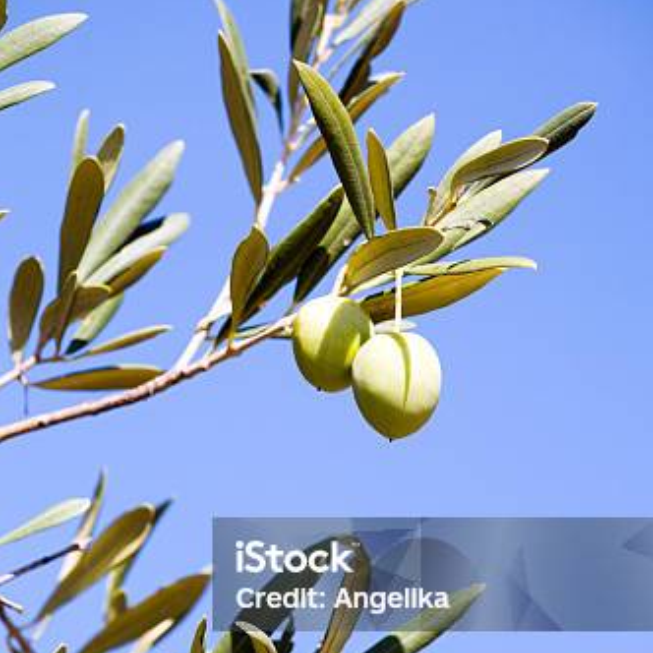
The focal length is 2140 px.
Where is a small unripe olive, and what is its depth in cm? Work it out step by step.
Pixel: (396, 382)
Opposite edges: (394, 439), (398, 333)
Size in pixels = sqrt((398 - 394)**2 + (439 - 333)**2) = 106 px
True size ~ 2.2 cm
Distance = focal length * true size / size in pixels = 2140 * 2.2 / 106 = 44.4 cm
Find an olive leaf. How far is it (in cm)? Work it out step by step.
Pixel: (345, 217)
Opposite edges: (296, 301), (435, 120)
Size in pixels = sqrt((435 - 296)**2 + (301 - 120)**2) = 228 px
True size ~ 5.1 cm
Distance = focal length * true size / size in pixels = 2140 * 5.1 / 228 = 47.9 cm
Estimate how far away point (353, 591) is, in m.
0.47
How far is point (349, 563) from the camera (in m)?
0.48
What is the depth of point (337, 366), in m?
0.45
